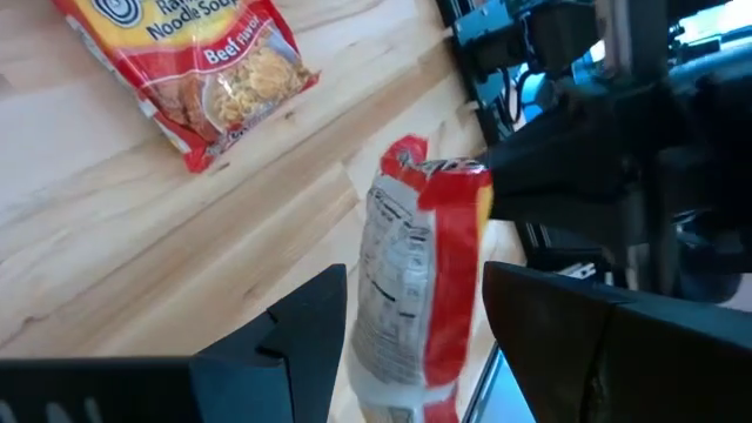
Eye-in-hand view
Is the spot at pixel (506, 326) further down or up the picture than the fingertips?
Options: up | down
down
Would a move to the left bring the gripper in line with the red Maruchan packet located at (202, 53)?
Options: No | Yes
Yes
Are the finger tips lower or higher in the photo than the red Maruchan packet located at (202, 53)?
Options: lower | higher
lower
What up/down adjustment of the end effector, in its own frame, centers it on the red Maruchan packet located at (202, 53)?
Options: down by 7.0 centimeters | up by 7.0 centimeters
up by 7.0 centimeters
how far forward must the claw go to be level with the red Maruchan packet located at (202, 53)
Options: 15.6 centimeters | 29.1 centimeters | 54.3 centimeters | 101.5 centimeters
15.6 centimeters
